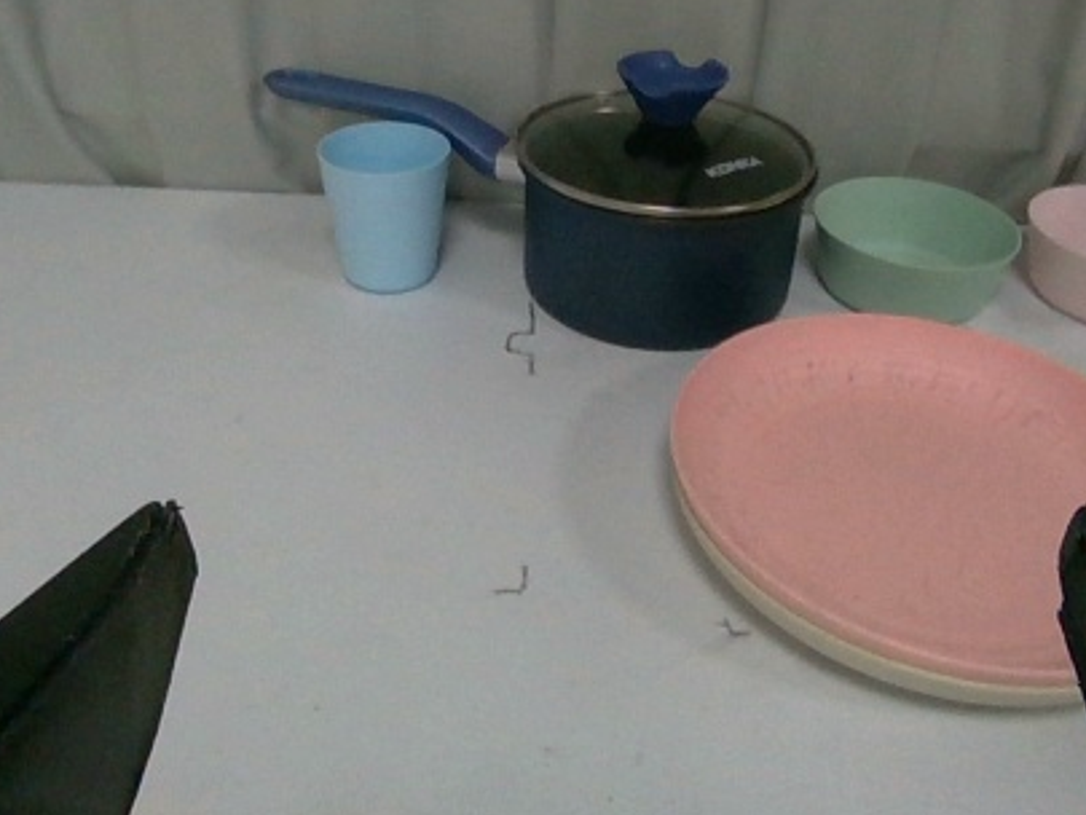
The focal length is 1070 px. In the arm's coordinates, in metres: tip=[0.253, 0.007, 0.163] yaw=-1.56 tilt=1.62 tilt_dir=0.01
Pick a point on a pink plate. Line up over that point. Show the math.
Pink plate: pixel (886, 473)
Spot straight below the gripper: below the picture
Error right in the picture ≈ 0.174 m
Error up in the picture ≈ 0.313 m
Picture right, in the arm's axes = (cos(yaw), sin(yaw)) = (cos(-1.56), sin(-1.56)) = (0.011, -1.000)
Picture up, in the arm's axes = (-sin(yaw), cos(yaw)) = (1.000, 0.011)
Move = error right × picture right + error up × picture up = 0.174 × (0.011, -1.000) + 0.313 × (1.000, 0.011) = (0.315, -0.171) m
New position = tip + move = (0.253, 0.007) + (0.315, -0.171) = (0.568, -0.164) m
Length of the move = √(0.315² + (-0.171)²) = 0.358 m
Lined up before moving (within 0.02 m)? 0.358 ≥ 0.02, so no
